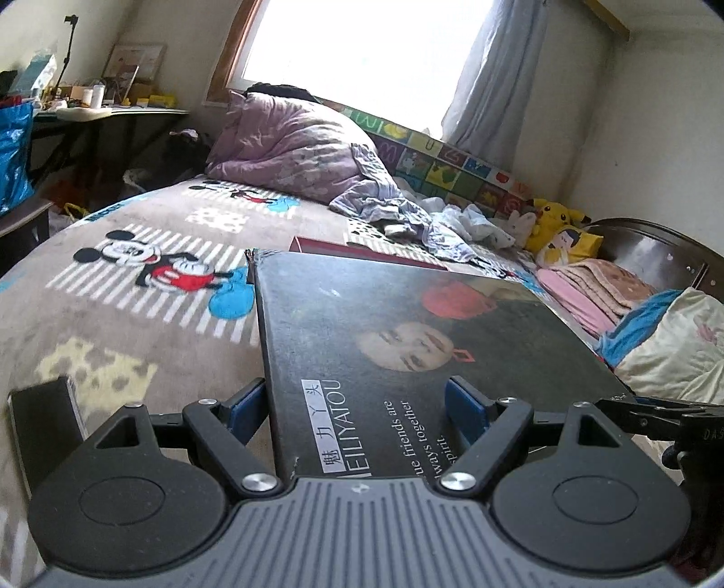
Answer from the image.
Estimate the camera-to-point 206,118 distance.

around 1.46 metres

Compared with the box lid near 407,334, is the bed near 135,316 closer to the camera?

no

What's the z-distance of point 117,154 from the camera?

around 1.42 metres

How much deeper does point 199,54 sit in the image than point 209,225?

around 0.61 metres

